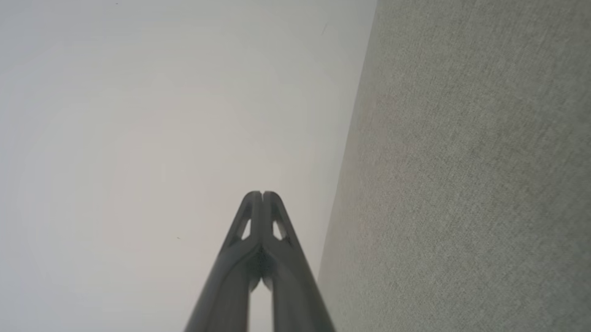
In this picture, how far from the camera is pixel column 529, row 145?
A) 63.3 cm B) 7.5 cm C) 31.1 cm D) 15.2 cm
D

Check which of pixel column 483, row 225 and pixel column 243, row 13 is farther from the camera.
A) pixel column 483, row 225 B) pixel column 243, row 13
B

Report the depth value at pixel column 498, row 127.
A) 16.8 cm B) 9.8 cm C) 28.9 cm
A

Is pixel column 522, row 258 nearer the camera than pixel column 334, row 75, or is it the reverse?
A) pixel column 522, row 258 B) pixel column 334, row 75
A

